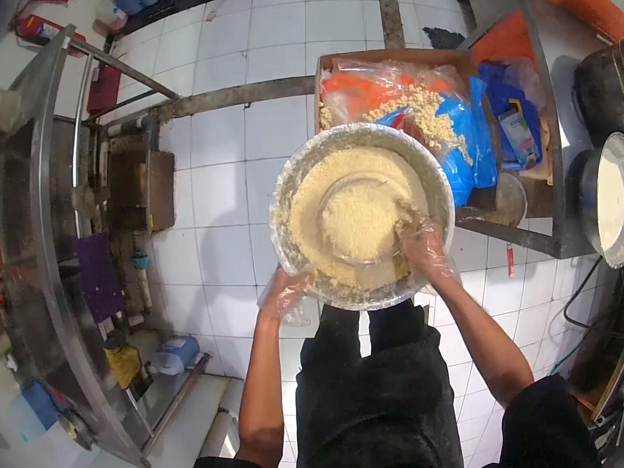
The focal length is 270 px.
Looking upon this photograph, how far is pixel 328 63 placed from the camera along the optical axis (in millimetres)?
596

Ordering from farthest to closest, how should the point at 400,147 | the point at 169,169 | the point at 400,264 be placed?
1. the point at 169,169
2. the point at 400,264
3. the point at 400,147

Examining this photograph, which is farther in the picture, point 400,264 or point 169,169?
point 169,169

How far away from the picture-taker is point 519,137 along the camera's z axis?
749 mm

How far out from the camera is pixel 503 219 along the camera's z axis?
88.3cm

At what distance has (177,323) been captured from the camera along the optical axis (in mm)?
1338

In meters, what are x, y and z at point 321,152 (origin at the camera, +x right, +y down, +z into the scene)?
(0.016, -0.160, 0.524)

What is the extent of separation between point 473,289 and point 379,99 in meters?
1.19

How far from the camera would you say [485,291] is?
1263 mm

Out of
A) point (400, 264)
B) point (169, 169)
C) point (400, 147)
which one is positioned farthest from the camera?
point (169, 169)

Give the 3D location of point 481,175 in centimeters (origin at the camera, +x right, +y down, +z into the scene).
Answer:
(43.2, -15.1, 59.4)

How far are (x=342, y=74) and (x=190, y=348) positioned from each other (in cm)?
142.6

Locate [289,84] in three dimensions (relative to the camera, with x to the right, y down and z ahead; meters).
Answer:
(-0.133, -0.753, 1.235)

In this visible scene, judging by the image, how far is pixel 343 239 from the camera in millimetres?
490

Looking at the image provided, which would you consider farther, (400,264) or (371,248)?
(400,264)

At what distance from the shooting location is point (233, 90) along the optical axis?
4.056ft

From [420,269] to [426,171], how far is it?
0.682ft

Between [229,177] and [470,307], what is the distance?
1.19 meters

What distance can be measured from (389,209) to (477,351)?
29.0 centimetres

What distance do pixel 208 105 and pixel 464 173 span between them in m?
1.25

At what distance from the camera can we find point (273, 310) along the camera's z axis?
463 millimetres

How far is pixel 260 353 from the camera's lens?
430 millimetres
